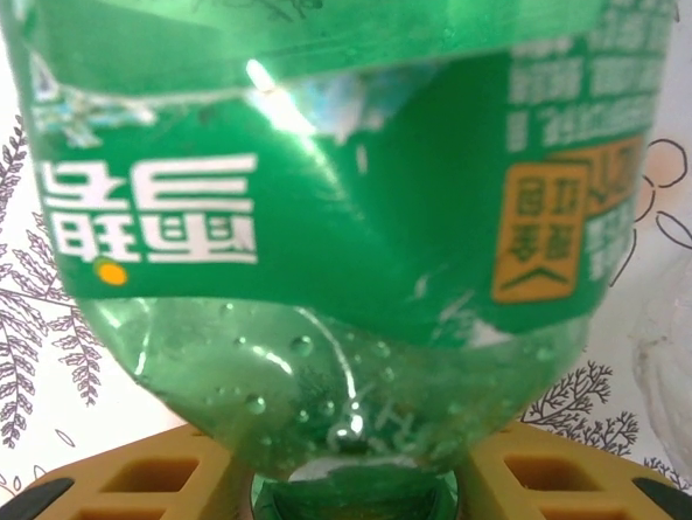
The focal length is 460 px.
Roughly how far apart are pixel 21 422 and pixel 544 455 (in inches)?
4.02

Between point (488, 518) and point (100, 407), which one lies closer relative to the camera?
point (488, 518)

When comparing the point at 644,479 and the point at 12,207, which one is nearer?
the point at 644,479

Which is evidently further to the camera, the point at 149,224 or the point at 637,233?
the point at 637,233

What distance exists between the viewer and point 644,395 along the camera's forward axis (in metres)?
0.09

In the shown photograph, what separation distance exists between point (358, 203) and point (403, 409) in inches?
0.94

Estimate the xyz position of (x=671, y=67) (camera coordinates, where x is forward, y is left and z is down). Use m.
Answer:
(0.078, -0.056, -0.033)

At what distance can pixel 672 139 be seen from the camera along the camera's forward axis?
0.262 ft

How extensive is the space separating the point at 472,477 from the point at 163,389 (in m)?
0.05

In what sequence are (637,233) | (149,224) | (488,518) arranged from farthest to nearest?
(637,233), (488,518), (149,224)

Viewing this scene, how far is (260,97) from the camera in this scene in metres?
0.04

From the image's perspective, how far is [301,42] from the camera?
0.04 m

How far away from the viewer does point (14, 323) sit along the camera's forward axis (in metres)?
0.09

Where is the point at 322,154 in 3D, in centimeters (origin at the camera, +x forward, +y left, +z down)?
(3.8, 0.2, -0.9)

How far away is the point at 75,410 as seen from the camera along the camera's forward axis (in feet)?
0.31

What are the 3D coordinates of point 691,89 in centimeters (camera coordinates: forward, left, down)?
(7.8, -5.9, -2.9)

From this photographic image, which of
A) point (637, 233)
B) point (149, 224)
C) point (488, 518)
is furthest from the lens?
point (637, 233)

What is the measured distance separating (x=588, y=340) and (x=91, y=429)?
4.04 inches

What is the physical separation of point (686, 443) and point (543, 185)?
8.2 cm

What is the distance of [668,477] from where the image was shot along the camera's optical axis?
0.310 ft

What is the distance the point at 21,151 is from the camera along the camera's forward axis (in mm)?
83

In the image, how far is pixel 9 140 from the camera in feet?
0.27

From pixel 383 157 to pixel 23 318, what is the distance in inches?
3.44
